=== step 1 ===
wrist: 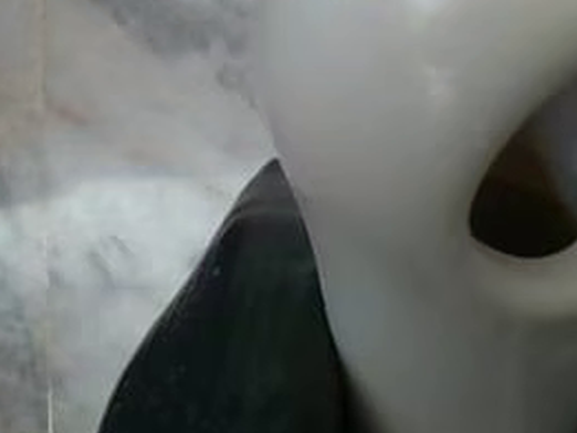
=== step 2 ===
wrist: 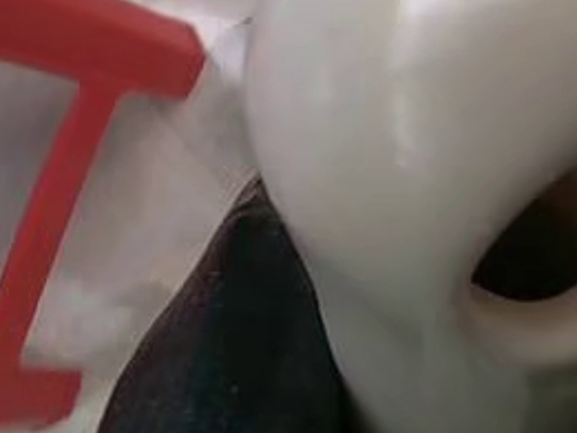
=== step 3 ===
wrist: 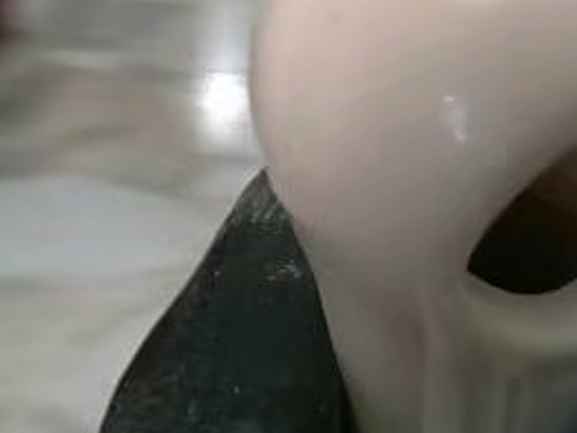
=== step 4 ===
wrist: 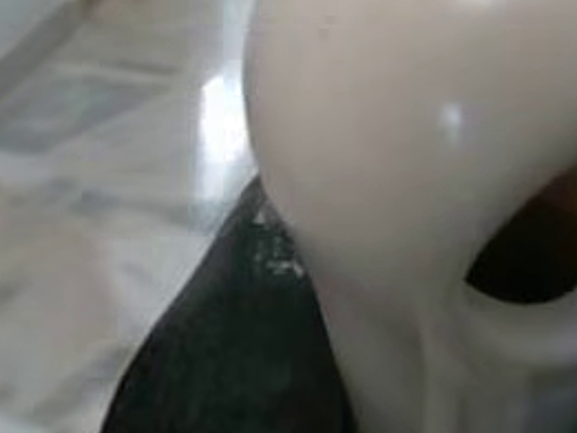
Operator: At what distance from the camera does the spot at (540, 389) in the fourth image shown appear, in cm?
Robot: Roughly 6.1 cm from the viewpoint.
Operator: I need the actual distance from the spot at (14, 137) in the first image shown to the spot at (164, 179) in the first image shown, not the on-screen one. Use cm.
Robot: roughly 13.0 cm
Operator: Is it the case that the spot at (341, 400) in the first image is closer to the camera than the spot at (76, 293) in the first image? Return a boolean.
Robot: True
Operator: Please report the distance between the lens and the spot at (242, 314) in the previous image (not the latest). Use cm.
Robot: 7.0 cm from the camera.
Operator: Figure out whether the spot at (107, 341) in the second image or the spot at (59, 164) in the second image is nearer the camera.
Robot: I'd say the spot at (59, 164) in the second image.
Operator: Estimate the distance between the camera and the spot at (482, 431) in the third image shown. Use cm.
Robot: Around 6.2 cm.
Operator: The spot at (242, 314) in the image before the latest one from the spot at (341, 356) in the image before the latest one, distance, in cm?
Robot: Just about 1.0 cm.
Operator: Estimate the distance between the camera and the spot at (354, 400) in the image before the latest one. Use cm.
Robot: It's roughly 6.7 cm from the lens.
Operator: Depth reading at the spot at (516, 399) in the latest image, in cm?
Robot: Roughly 6.1 cm from the viewpoint.
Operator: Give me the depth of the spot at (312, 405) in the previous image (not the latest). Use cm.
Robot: The camera is 6.5 cm from the spot at (312, 405) in the previous image (not the latest).
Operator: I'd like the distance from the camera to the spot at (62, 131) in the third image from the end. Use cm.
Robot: I'd say 63.9 cm.
